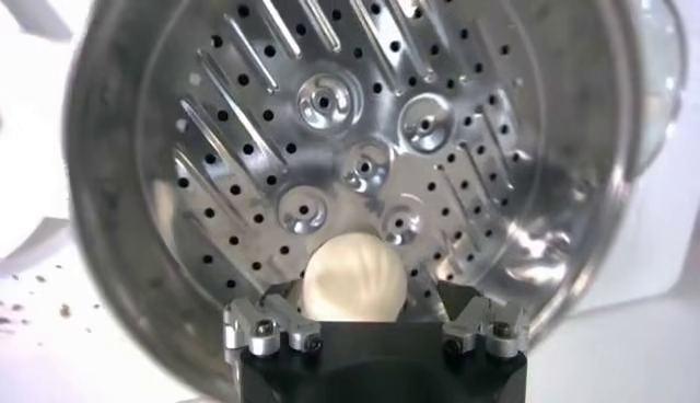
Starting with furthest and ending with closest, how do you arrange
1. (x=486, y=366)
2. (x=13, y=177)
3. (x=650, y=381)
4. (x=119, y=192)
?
(x=650, y=381) > (x=13, y=177) > (x=119, y=192) > (x=486, y=366)

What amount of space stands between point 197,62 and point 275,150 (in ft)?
0.235

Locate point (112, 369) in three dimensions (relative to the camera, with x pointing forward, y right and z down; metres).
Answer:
(0.422, -0.288, 0.198)

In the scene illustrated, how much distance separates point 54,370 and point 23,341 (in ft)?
0.158

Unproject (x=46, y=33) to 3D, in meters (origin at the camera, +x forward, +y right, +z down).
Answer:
(0.310, -0.268, -0.148)

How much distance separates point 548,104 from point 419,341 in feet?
0.676

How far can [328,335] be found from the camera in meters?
0.157

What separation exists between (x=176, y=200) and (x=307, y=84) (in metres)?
0.117

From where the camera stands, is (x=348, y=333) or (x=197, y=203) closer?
(x=348, y=333)

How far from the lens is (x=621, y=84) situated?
8.29 inches

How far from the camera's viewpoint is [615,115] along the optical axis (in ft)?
0.728

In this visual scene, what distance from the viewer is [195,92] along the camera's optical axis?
22.5 centimetres

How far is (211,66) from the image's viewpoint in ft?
0.737

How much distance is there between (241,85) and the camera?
0.232 metres

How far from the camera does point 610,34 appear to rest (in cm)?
19.9

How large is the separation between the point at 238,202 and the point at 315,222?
5.8 centimetres

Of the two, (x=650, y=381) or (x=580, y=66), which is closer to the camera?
(x=580, y=66)

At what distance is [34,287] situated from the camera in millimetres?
373

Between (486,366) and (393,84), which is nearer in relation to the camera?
(486,366)

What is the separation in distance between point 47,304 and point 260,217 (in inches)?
11.92

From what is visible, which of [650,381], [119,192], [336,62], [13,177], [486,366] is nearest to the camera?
[486,366]

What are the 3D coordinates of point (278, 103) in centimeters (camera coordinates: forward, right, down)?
(24.1, -5.1, -6.7)

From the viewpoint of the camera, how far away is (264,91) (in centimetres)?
23.7
